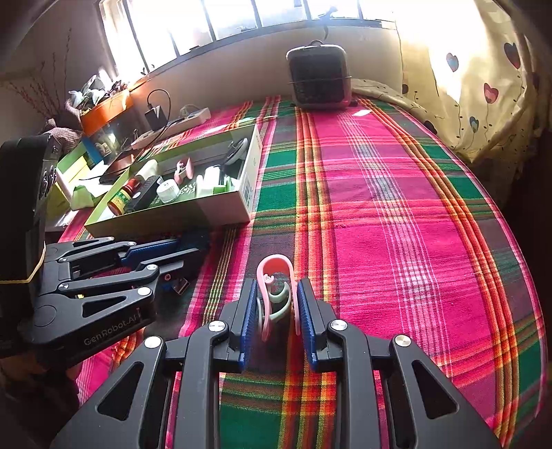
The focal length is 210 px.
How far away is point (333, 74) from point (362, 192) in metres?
0.268

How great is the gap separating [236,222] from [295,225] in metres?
0.053

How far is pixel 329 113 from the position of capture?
0.339 metres

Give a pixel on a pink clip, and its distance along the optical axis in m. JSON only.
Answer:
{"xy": [275, 294], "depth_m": 0.117}

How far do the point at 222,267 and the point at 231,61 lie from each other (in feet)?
1.976

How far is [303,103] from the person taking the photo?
0.353 m

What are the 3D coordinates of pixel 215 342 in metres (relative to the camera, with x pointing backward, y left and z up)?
(-0.071, 0.023, -0.042)

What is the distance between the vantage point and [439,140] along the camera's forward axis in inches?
8.87

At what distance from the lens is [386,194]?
0.574 ft

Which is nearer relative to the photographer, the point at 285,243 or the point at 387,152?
the point at 285,243

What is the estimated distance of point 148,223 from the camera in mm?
193

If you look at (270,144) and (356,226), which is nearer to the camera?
(356,226)

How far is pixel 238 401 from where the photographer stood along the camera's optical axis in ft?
0.306

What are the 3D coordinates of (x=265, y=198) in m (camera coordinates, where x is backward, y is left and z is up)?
(-0.204, 0.008, 0.032)

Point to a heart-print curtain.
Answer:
(483,86)

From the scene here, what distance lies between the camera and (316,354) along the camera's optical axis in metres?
0.068

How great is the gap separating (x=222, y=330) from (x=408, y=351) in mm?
72

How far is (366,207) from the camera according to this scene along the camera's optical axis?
0.559 ft

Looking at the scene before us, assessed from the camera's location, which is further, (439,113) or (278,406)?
(439,113)
